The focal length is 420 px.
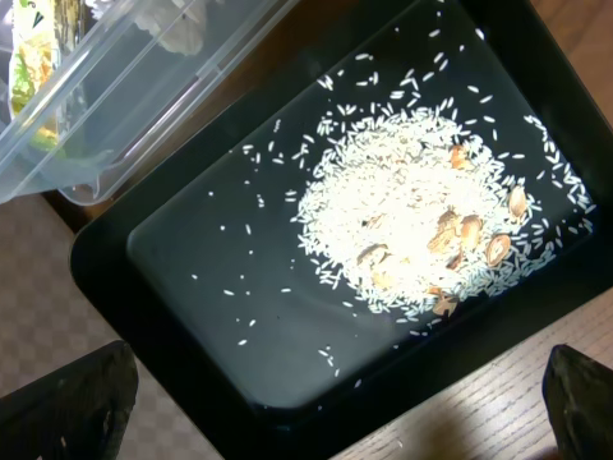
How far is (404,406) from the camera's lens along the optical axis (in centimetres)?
22.4

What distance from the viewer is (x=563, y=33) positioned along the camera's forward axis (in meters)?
0.212

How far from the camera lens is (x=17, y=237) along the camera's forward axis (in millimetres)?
280

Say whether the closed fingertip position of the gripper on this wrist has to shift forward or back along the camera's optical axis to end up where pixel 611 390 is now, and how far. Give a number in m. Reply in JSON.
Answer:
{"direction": "back", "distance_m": 0.028}

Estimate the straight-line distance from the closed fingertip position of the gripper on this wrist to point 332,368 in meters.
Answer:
0.178

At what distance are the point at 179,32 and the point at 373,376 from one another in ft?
0.723

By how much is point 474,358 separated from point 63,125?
0.735 ft

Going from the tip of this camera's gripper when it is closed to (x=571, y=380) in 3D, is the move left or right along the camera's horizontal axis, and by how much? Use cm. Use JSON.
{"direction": "right", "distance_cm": 4.6}

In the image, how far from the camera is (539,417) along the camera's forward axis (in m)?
0.253

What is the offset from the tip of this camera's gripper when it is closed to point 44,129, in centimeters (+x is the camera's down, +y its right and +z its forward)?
(-7.3, -10.7, 7.0)

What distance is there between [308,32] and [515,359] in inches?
9.12

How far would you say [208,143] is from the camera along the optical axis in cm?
23.4

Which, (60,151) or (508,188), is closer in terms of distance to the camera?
(60,151)

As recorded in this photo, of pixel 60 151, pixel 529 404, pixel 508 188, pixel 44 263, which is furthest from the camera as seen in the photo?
pixel 44 263

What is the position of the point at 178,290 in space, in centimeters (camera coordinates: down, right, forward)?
(3.9, -8.1, 27.0)

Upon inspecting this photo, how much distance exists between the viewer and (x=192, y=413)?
0.250 metres

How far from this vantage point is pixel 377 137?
0.768 ft

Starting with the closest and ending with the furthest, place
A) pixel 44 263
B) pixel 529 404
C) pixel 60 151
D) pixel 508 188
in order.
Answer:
pixel 60 151
pixel 508 188
pixel 529 404
pixel 44 263

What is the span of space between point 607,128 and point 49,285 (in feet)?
1.102

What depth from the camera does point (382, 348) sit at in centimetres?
25.7

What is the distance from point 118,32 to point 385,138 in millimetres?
140

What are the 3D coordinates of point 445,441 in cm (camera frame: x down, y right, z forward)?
(13.9, 9.1, 26.5)

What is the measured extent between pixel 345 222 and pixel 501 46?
0.127 m

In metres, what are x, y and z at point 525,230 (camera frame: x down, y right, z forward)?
(0.000, 0.127, 0.231)

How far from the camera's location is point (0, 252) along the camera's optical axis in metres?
0.284

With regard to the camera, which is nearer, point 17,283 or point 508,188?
point 508,188
